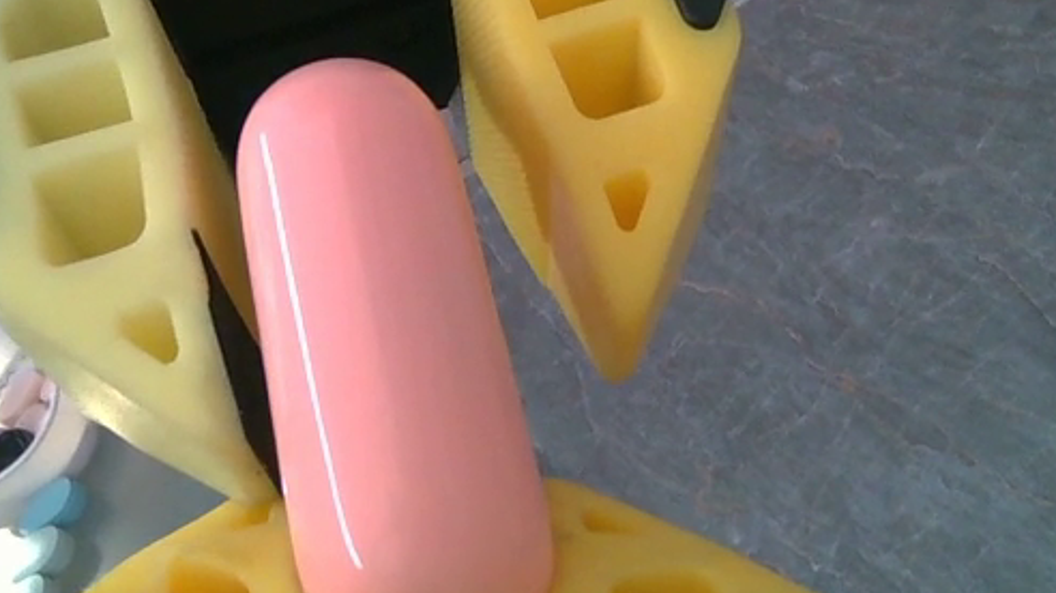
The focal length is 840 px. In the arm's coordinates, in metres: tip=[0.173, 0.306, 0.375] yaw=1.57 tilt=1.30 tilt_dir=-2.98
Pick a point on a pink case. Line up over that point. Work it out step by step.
Pink case: pixel (387, 415)
Going straight down, the gripper lands at: (452, 530)
Gap right in the picture: about 0.013 m, ignoring height (the point only appears left of the landing spot because of the viewpoint)
Gap up in the picture: about -0.008 m, ignoring height (the point only appears above the landing spot because of the viewpoint)
Picture right, in the arm's axes = (cos(yaw), sin(yaw)) = (cos(1.57), sin(1.57)) = (0.001, 1.000)
Picture up, in the arm's axes = (-sin(yaw), cos(yaw)) = (-1.000, 0.001)
Move = gap right * picture right + gap up * picture up = 0.013 * (0.001, 1.000) + (-0.008) * (-1.000, 0.001) = (0.008, 0.013) m
Goal = tip + move = (0.173, 0.306) + (0.008, 0.013) = (0.181, 0.319) m
Distance to move = sqrt(0.008^2 + 0.013^2) = 0.015 m
Lined up already (within 0.02 m)? 0.015 < 0.02, so yes
